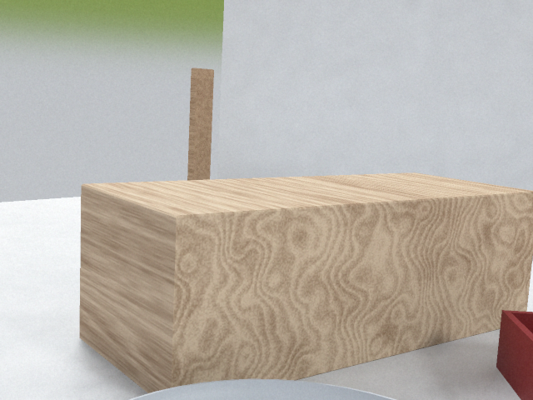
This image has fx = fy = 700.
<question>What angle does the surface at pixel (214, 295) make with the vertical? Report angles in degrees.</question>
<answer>0</answer>
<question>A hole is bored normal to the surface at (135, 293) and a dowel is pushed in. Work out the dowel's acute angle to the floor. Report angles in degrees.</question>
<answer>0</answer>
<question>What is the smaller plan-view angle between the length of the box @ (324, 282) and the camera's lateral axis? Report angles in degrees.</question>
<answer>36</answer>
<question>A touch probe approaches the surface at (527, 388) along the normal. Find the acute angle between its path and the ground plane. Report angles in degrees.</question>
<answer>0</answer>
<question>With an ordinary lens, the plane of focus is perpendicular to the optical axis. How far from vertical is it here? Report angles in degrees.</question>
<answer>8</answer>
